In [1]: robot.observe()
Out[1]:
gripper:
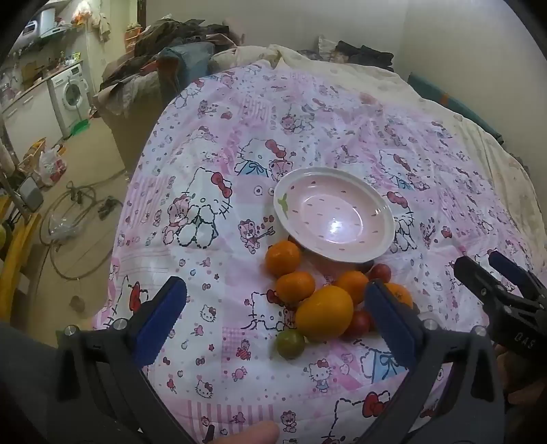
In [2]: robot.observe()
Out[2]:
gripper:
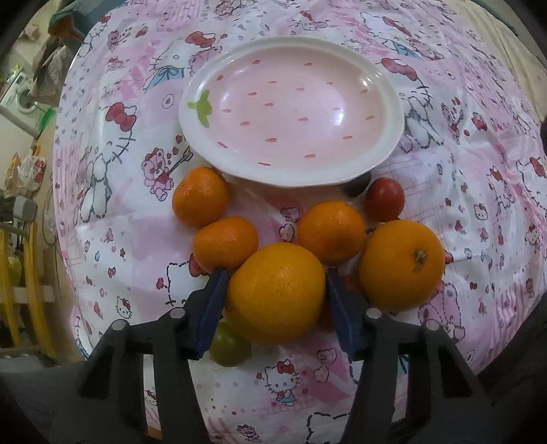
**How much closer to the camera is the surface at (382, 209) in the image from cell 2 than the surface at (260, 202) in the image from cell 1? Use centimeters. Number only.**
18.0

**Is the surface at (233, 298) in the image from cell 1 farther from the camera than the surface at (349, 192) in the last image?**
yes

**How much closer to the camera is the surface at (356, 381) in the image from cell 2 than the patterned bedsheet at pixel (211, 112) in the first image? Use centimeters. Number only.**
33.7

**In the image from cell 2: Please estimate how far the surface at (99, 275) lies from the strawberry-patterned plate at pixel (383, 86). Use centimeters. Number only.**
31.3

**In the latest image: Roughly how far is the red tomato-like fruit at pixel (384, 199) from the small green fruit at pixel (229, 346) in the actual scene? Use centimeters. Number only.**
14.0

